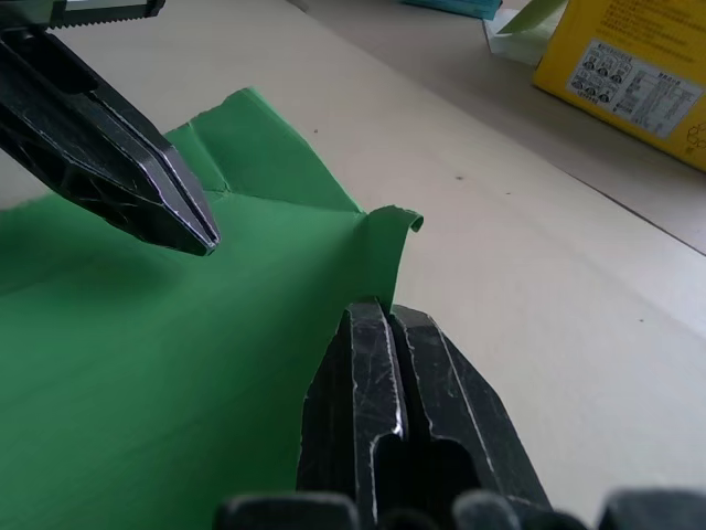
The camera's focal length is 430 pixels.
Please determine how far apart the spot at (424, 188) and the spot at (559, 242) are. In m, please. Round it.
0.06 metres.
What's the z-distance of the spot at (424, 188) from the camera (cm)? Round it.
20 centimetres.
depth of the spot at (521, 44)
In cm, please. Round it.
33 centimetres.
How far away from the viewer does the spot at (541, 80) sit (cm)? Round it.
29 centimetres.
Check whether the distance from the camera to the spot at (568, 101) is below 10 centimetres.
No.
